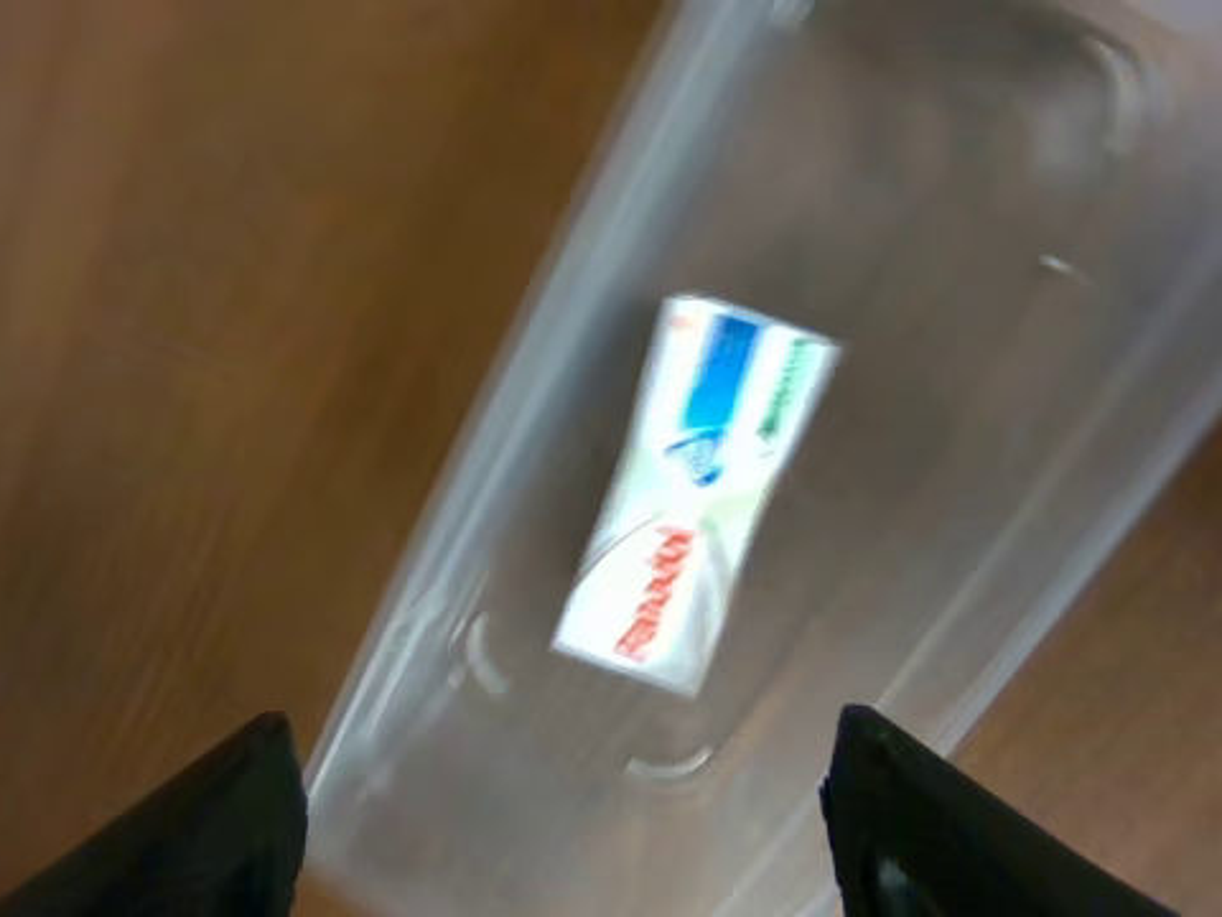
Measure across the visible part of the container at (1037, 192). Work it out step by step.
Actual span ≈ 20.7 cm
Edge pixels: (537, 288), (1094, 570)
Apparent span = √((1094 - 537)² + (570 - 288)²) = 624 px
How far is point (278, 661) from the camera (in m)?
0.336
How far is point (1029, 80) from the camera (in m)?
0.241
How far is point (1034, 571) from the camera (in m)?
0.273
